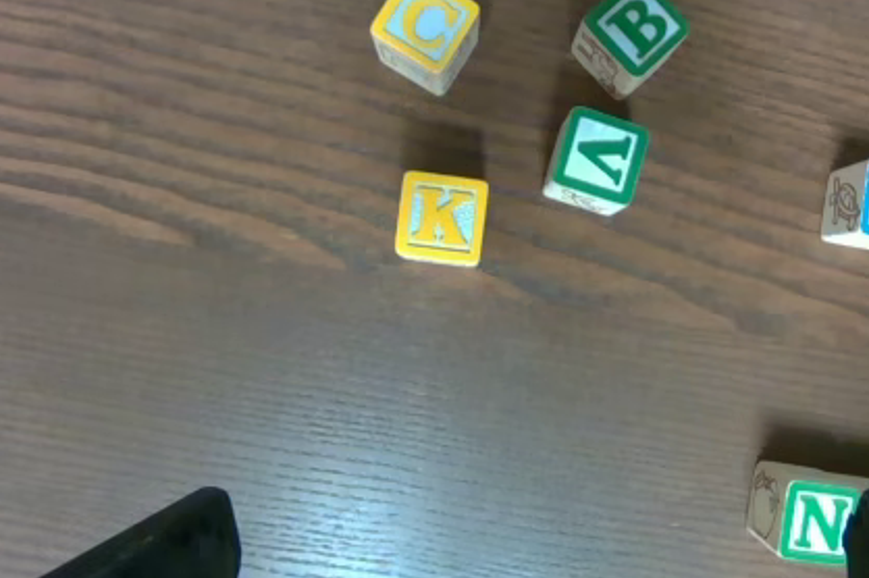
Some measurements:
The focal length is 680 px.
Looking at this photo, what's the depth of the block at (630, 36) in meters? 0.248
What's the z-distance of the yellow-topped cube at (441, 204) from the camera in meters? 0.240
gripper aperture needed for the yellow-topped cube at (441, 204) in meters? 0.029
